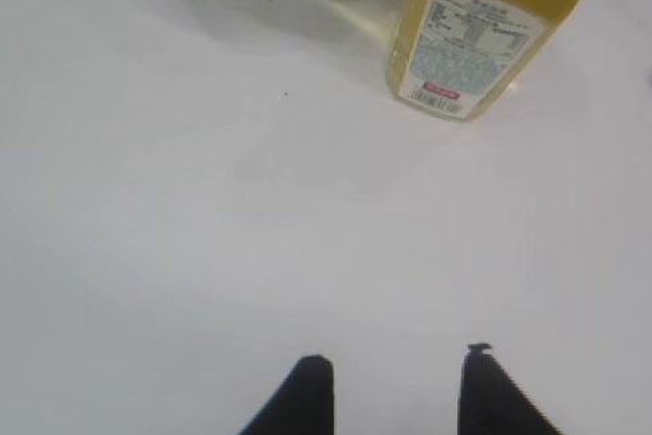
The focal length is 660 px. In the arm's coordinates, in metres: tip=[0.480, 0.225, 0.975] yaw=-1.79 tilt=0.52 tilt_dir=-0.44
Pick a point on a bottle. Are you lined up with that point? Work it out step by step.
Bottle: pixel (491, 10)
Where the gripper would land: (339, 350)
Offset right in the picture ≈ 0.045 m
Offset up in the picture ≈ 0.122 m
Picture right, in the arm's axes = (cos(yaw), sin(yaw)) = (cos(-1.79), sin(-1.79)) = (-0.217, -0.976)
Picture up, in the arm's axes = (-sin(yaw), cos(yaw)) = (0.976, -0.217)
Move = offset right × picture right + offset up × picture up = 0.045 × (-0.217, -0.976) + 0.122 × (0.976, -0.217) = (0.109, -0.070) m
Target = tip + move = (0.480, 0.225) + (0.109, -0.070) = (0.589, 0.155) m
Distance to move = √(0.109² + (-0.070)²) = 0.130 m
Lined up (within 0.02 m)? 0.130 ≥ 0.02, so no
